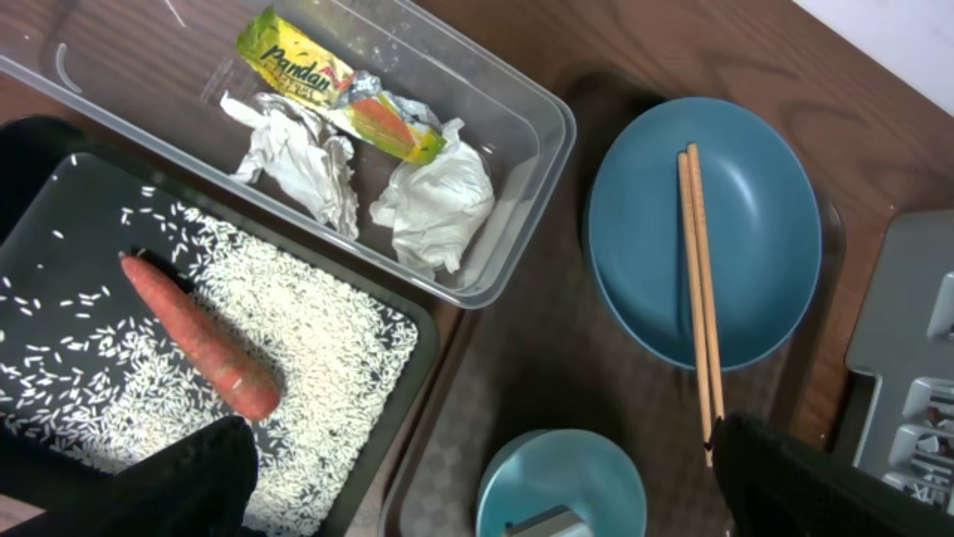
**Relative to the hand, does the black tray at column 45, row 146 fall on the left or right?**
Left.

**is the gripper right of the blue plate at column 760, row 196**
No.

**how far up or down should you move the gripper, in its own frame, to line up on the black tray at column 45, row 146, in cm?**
Up 1.2 centimeters.

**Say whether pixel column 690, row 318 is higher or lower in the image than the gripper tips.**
Higher.

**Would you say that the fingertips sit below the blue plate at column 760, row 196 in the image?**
Yes.

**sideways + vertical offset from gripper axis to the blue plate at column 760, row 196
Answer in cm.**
Right 23.4 centimeters, down 5.0 centimeters.

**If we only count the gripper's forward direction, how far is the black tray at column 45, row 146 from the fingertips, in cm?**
21.4 centimeters.

